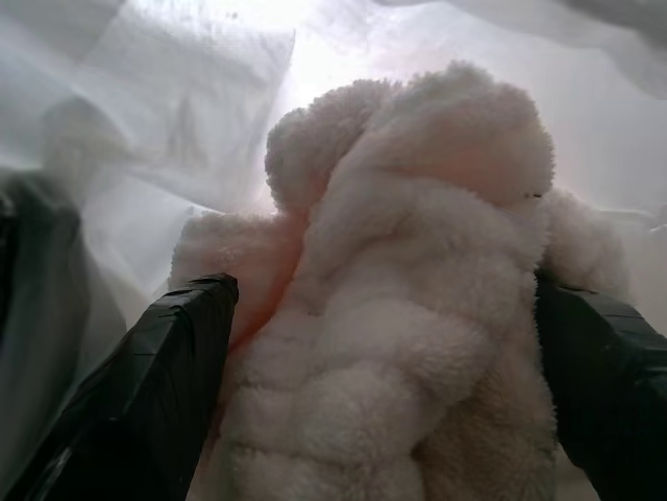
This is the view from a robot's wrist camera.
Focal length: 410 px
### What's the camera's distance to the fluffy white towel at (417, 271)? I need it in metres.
0.072

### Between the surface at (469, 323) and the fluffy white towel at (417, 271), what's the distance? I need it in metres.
0.012

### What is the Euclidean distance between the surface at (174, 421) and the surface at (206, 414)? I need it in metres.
0.016

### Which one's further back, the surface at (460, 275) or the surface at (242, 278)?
surface at (242, 278)

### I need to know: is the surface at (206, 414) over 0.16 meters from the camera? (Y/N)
N.

